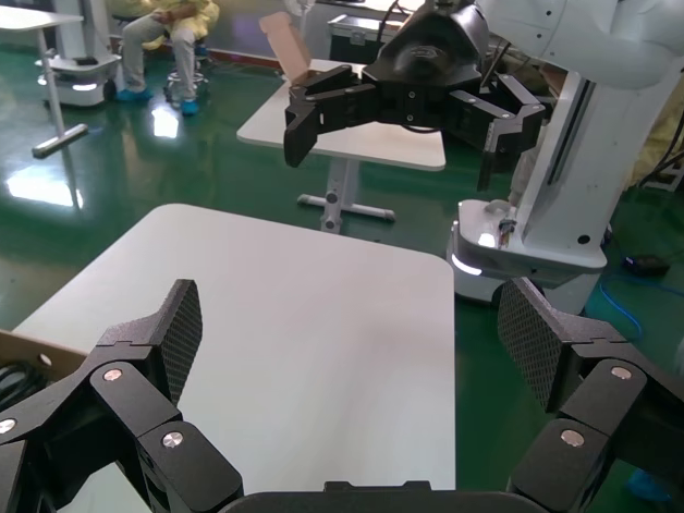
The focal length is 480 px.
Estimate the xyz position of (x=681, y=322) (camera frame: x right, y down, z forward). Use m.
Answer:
(1.524, 0.301, 2.202)

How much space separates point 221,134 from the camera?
339.8 centimetres

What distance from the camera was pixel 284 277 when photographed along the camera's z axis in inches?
31.91

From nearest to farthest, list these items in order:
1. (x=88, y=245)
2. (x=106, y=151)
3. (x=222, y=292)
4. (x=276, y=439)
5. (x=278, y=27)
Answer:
(x=276, y=439) → (x=222, y=292) → (x=278, y=27) → (x=88, y=245) → (x=106, y=151)

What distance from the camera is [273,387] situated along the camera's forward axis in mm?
606

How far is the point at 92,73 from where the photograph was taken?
3.465 m

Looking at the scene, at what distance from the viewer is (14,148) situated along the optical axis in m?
2.872

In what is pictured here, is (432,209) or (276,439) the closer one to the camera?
(276,439)

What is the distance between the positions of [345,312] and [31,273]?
67.61 inches

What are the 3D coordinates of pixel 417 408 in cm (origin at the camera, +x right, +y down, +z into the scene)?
(9.5, 19.3, 60.3)

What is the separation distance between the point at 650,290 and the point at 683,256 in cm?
51.9

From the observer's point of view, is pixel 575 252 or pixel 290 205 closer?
pixel 575 252

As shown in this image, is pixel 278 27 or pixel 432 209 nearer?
pixel 278 27

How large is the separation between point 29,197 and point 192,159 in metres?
0.955

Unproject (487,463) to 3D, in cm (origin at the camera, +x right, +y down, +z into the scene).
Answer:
(44.5, 63.9, 147.2)

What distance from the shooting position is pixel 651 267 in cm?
248.9

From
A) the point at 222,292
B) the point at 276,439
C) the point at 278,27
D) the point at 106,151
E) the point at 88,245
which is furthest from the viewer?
the point at 106,151

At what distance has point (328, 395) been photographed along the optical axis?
60.6cm

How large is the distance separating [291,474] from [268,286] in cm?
33.9

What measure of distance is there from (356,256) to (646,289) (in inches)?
83.96

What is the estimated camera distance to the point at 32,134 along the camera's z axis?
10.083 feet

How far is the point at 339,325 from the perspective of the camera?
2.369 feet

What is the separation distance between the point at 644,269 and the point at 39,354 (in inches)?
107.42
